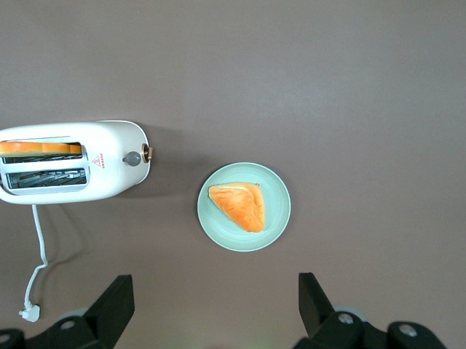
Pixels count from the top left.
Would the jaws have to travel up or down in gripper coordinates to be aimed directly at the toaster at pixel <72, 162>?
Up
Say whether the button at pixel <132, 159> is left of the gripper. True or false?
True
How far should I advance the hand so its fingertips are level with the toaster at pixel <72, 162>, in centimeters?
29.9 cm
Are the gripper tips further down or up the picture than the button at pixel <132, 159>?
Down
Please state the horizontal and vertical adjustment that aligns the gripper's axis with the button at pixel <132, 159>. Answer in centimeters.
16.1 cm to the left and 4.0 cm up
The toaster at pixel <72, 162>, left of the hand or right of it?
Left
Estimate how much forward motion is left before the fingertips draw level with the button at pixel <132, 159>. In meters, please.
0.307 m
